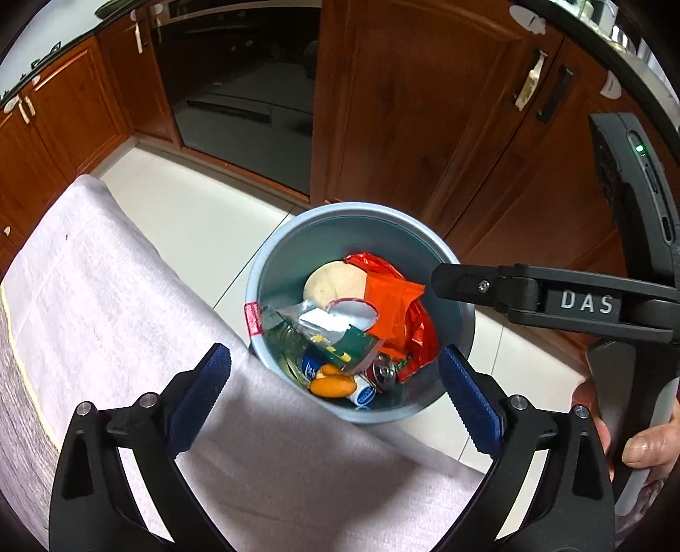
**How far away does the surface at (294, 263) sit from the point where this was shot?
(A) 0.57 metres
(B) 0.33 metres**
B

**What's the difference between how far the surface at (347, 226) is and how far the surface at (257, 422) is from the camera?
(A) 0.06 metres
(B) 0.17 metres
(C) 0.03 metres
(D) 0.10 metres**
B

**As seen in the photo, which lies farther from the camera: the surface at (126, 388) or the surface at (263, 101)?
(A) the surface at (263, 101)
(B) the surface at (126, 388)**
A

**depth of the surface at (406, 488)
(A) 0.27 metres
(B) 0.13 metres**
B

